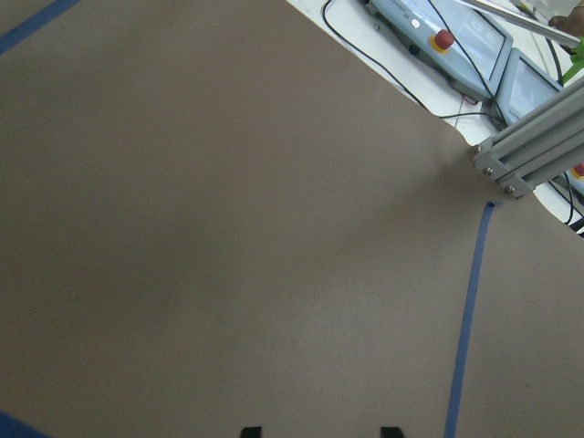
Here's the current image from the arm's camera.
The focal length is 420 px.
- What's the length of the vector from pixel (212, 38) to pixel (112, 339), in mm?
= 255
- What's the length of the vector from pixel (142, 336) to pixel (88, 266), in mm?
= 51
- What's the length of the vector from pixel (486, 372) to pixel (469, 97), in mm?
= 501
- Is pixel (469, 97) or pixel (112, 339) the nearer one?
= pixel (112, 339)
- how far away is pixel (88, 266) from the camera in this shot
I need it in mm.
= 244
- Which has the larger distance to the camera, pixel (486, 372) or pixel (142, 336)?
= pixel (486, 372)
